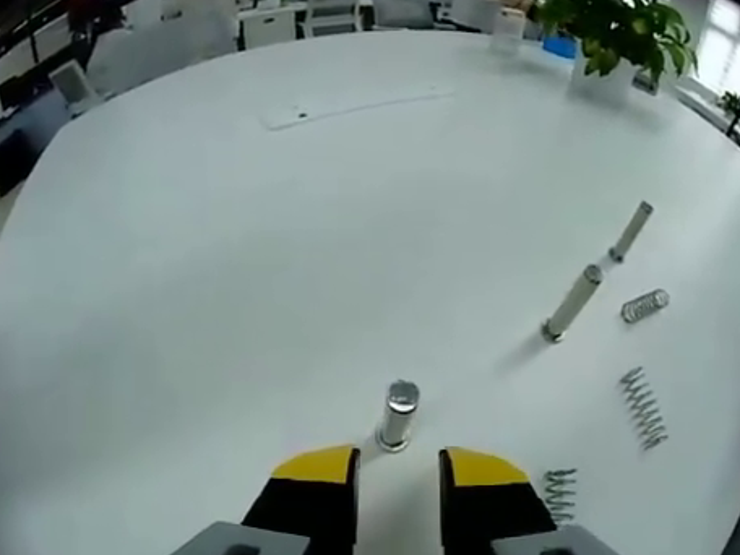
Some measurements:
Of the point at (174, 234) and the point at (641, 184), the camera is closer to the point at (174, 234).
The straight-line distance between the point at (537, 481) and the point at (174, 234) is 304 mm.
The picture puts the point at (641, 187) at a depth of 323 mm.
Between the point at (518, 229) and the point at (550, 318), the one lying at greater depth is the point at (518, 229).
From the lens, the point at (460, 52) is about 697 mm away.
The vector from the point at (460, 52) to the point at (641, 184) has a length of 586 mm.
